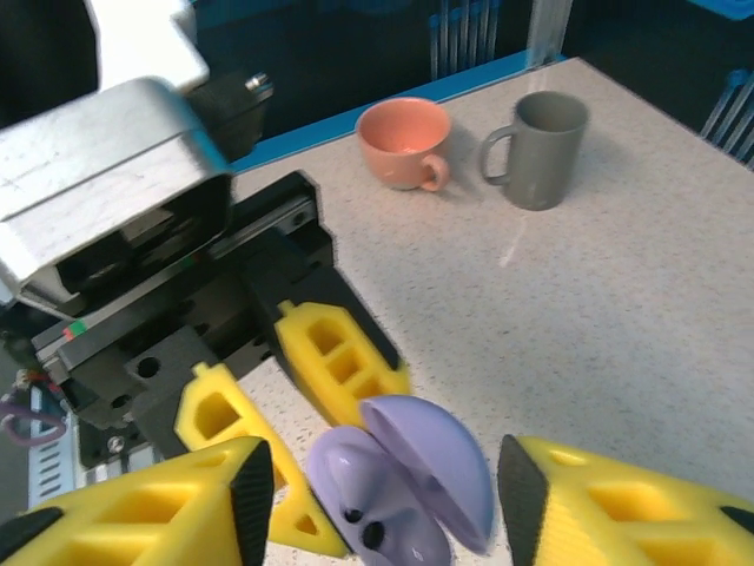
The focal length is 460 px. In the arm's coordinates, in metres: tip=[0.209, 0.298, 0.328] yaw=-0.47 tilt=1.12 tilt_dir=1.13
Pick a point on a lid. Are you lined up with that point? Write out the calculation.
Lid: at (441, 454)
Spot straight below the gripper: (394, 498)
Offset right in the picture ~ 0.012 m
Offset up in the picture ~ 0.007 m
Picture right, in the arm's axes = (cos(yaw), sin(yaw)) = (cos(-0.47), sin(-0.47)) = (0.892, -0.453)
Picture up, in the arm's axes = (-sin(yaw), cos(yaw)) = (0.453, 0.892)
Move = offset right * picture right + offset up * picture up = 0.012 * (0.892, -0.453) + 0.007 * (0.453, 0.892) = (0.014, 0.001) m
Target = tip + move = (0.209, 0.298) + (0.014, 0.001) = (0.223, 0.299) m
Distance to move = sqrt(0.014**2 + 0.001**2) = 0.014 m
Lined up (within 0.02 m)? 0.014 < 0.02, so yes
